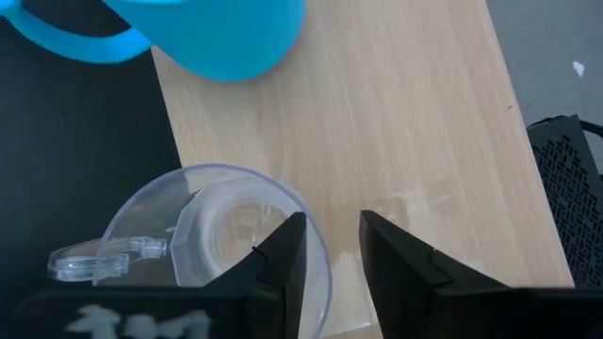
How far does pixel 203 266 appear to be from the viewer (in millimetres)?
172

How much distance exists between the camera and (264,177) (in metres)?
0.176

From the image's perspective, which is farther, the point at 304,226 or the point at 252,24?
the point at 252,24

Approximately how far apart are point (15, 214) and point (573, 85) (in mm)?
1539

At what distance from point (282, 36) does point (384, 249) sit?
0.376 feet

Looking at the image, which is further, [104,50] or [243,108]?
[243,108]

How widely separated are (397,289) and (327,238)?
10.7 cm

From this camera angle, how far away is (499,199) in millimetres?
175

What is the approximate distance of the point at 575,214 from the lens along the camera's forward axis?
0.565m

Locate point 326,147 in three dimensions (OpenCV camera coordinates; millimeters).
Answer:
(14, -14, 180)

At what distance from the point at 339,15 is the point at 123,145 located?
0.501 feet

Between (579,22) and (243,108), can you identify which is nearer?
(243,108)

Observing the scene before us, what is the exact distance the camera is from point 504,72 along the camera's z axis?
177mm

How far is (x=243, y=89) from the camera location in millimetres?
180

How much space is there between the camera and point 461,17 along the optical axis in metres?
0.180

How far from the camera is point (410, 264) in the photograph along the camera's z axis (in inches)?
2.60

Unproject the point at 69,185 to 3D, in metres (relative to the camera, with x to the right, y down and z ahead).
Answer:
(-0.143, 0.009, 0.185)

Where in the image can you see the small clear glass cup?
[217, 234]
